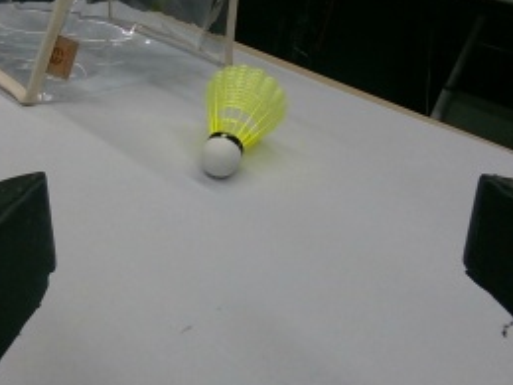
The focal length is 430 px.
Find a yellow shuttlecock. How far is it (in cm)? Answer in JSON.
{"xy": [245, 93], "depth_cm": 30.8}
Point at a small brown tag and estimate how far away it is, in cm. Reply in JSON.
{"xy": [64, 50], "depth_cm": 33.5}
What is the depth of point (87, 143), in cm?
30.3
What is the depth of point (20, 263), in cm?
7.4
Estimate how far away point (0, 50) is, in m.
0.412
